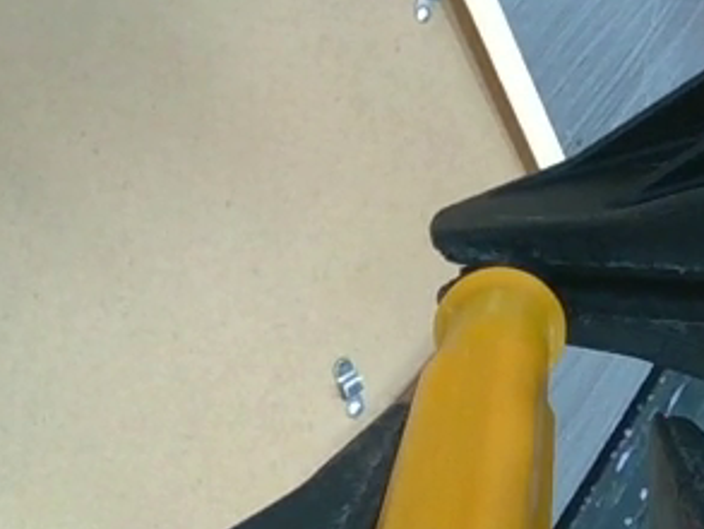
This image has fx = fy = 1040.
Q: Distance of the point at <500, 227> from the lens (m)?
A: About 0.173 m.
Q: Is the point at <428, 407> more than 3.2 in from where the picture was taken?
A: Yep.
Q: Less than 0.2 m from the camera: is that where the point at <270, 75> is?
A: Nope.
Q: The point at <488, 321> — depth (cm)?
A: It's 13.7 cm away.
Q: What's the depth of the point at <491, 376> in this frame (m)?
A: Looks like 0.123 m.
